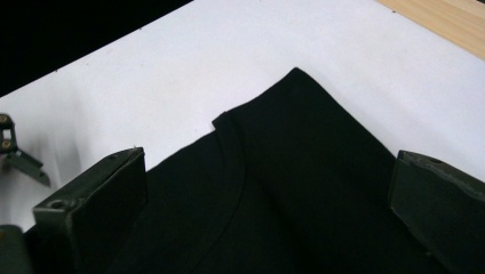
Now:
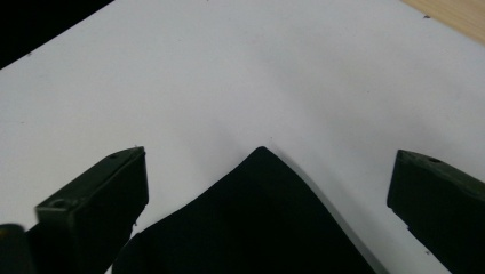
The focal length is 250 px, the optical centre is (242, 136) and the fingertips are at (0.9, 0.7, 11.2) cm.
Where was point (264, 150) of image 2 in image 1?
[298, 71]
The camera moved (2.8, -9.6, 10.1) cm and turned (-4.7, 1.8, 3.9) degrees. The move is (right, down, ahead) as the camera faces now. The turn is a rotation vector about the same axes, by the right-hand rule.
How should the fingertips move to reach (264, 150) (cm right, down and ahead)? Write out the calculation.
In image 1: (298, 71)
Lens distortion: small
With the camera's turn undone = (298, 71) rotated by (4.7, -1.8, -3.9) degrees = (286, 46)
Parallax in y = 46 − 150 = -104 px
Pixels from centre = 46 − 136 = -90 px
Depth = (focal length × move down − pixels from centre × move ahead) / parallax = (250 × (-9.6) − (-90) × 10.1) / (-104) = (-2400 − (-909)) / (-104) = -1491 / (-104) = 14.3 cm
Right of the camera = (x − centre x) × depth / focal length = (264 − 242) × 14.3 / 250 = 1.3 cm
Down from the camera = (y − centre y) × depth / focal length = (150 − 136) × 14.3 / 250 = 0.8 cm
From the fingertips = (right, down, depth) − fingertips = (1.3, 0.8, 14.3) − (0.9, 0.7, 11.2) = (0.4, 0.1, 3.1) cm
If I closed now, would that point be between the fingertips? no
